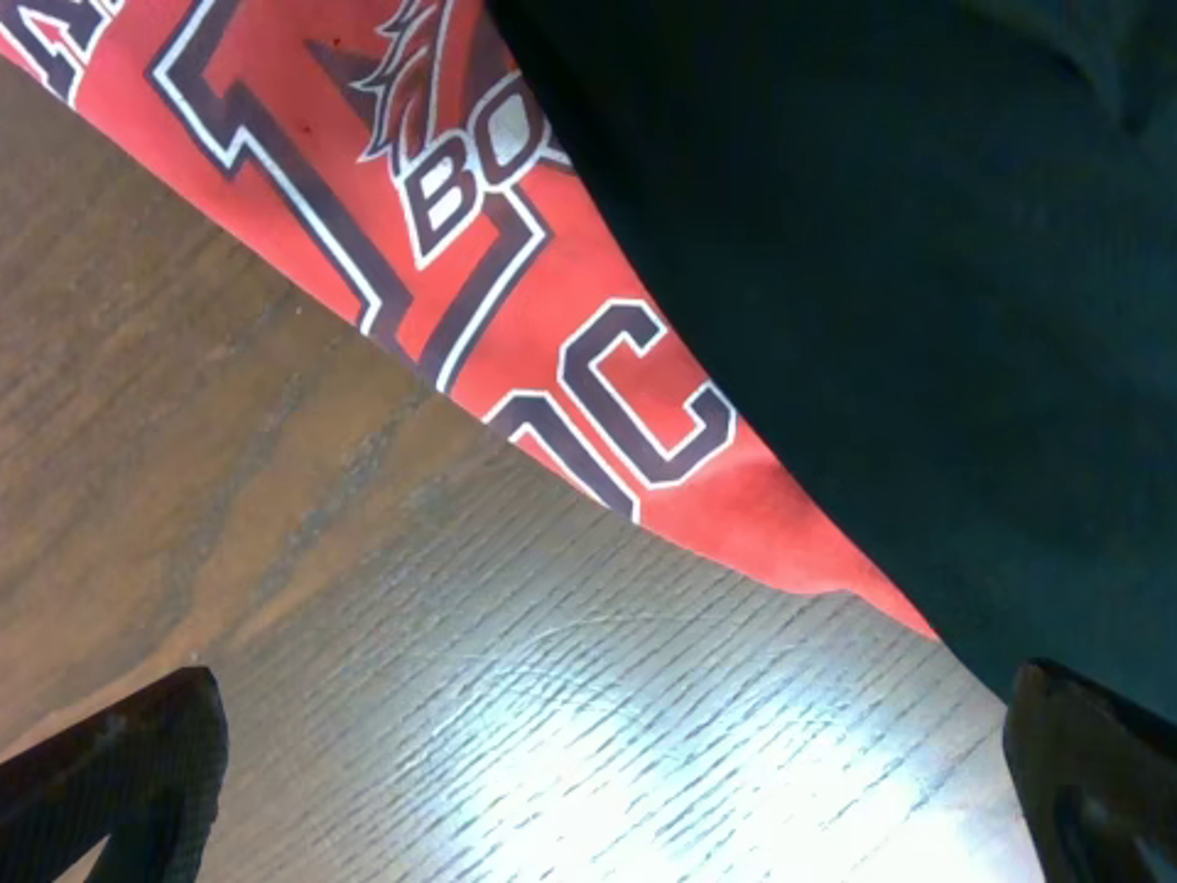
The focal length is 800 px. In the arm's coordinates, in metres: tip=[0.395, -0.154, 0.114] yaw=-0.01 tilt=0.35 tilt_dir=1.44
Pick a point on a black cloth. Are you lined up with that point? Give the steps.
Black cloth: pixel (1004, 221)
Going straight down, the gripper lands at: (590, 529)
Gap right in the image ≈ 0.104 m
Gap up in the image ≈ 0.081 m
Image right, in the arm's axes = (cos(yaw), sin(yaw)) = (cos(-0.01), sin(-0.01)) = (1.000, -0.010)
Image up, in the arm's axes = (-sin(yaw), cos(yaw)) = (0.010, 1.000)
Move = gap right × image right + gap up × image up = 0.104 × (1.000, -0.010) + 0.081 × (0.010, 1.000) = (0.105, 0.080) m
Goal = tip + move = (0.395, -0.154) + (0.105, 0.080) = (0.500, -0.074) m
Length of the move = √(0.105² + 0.080²) = 0.132 m
Lined up (within 0.02 m)? 0.132 ≥ 0.02, so no
